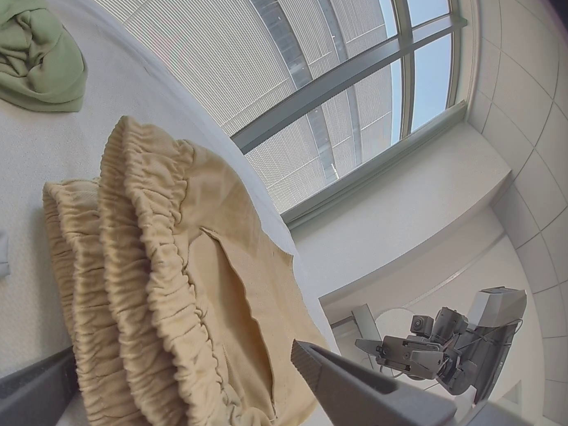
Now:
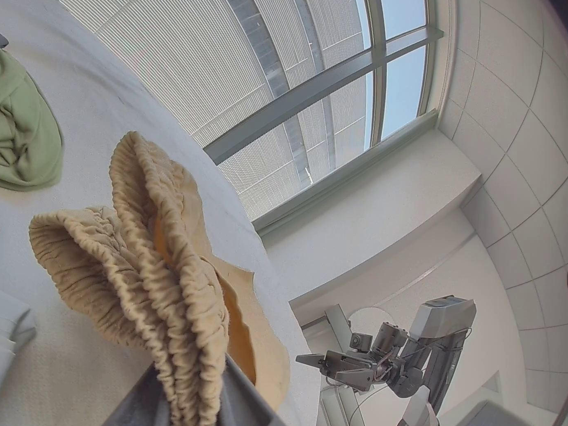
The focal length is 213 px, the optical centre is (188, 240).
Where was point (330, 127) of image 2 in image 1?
[357, 119]
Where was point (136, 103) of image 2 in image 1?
[160, 81]
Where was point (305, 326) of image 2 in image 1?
[333, 325]
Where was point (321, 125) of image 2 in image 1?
[347, 120]
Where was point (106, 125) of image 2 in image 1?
[132, 85]
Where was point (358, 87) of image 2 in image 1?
[384, 79]
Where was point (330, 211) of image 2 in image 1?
[357, 207]
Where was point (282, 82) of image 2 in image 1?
[305, 76]
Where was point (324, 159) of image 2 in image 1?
[350, 154]
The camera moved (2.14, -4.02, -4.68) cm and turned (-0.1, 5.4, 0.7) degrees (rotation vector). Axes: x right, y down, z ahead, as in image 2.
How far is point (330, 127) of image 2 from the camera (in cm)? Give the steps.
Match in image 1: (357, 119)
Lens distortion: too large to triangulate
Depth ≈ 145.7 cm
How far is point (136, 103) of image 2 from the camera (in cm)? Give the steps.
Match in image 1: (160, 81)
Lens distortion: too large to triangulate
Depth ≈ 52.4 cm
